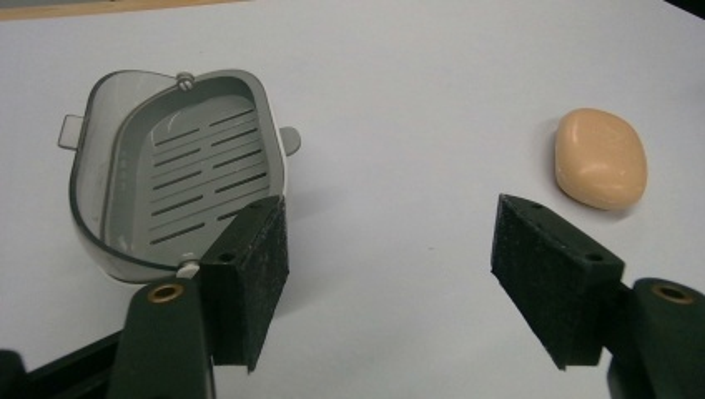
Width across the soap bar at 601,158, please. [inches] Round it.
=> 2 inches
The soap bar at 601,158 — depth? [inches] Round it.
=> 9 inches
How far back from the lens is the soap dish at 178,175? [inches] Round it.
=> 7 inches
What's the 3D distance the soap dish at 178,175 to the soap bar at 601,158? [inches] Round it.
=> 10 inches
